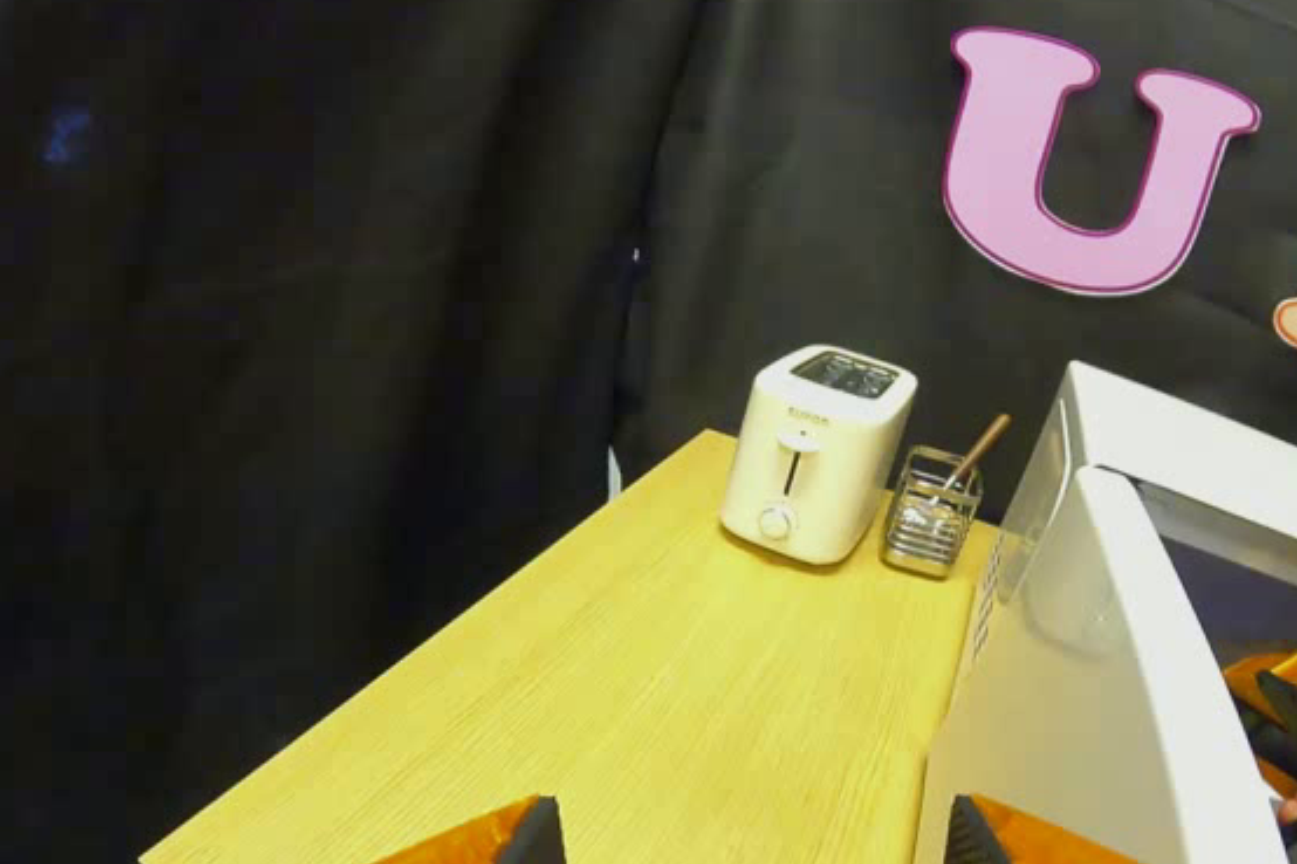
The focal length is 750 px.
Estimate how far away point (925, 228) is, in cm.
76.9
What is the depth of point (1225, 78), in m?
0.55
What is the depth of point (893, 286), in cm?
80.2
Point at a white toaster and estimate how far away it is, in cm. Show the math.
Position in the image: (820, 415)
Opposite edges: (741, 430), (886, 475)
Size in pixels = sqrt((886 - 741)^2 + (475 - 430)^2) = 152 px
True size: about 12.9 cm
Distance from the camera = focal length * true size / size in pixels = 750 * 12.9 / 152 = 63.7 cm
